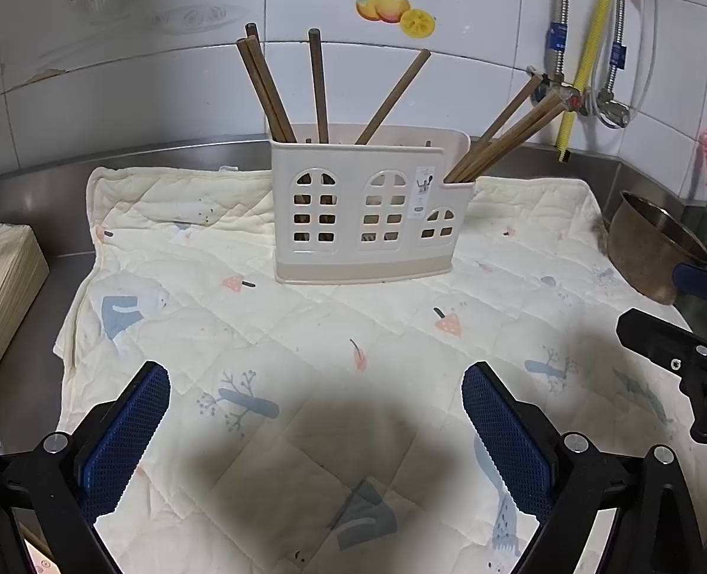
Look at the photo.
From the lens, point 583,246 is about 475 mm away.
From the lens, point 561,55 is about 362 mm away.
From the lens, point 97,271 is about 311 mm away.
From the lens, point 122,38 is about 257 mm away.
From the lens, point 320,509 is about 192 mm away.
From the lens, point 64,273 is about 333 mm away.
